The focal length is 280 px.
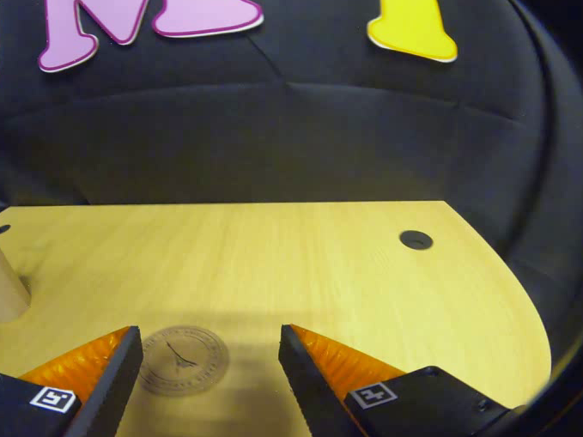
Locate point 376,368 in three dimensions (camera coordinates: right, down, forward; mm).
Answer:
(44, 73, 102)

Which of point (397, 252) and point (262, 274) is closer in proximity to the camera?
point (262, 274)

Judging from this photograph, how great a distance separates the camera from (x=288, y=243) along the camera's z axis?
0.388 m

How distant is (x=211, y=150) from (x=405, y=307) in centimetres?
37.8

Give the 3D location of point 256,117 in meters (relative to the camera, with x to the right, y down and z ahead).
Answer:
(-0.045, -0.173, 0.390)

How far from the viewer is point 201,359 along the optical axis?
0.212 m

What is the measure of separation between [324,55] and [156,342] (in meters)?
0.459

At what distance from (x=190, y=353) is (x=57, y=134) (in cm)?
47.9

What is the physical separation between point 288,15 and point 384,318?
1.442ft

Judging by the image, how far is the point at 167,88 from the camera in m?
0.337

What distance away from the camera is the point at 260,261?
350 millimetres

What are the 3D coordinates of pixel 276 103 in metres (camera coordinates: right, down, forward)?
(-0.012, -0.191, 0.379)

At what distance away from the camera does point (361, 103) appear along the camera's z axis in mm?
388

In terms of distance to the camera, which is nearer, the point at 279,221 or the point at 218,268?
the point at 218,268

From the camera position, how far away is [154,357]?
0.204 m

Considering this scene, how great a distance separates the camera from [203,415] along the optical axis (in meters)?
0.159

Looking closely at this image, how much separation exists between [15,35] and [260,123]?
1.633 ft

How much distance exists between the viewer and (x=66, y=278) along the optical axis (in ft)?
0.904

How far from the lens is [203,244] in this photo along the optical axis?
378 millimetres

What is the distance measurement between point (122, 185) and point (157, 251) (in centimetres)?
20.3

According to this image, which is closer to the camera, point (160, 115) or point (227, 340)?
point (227, 340)
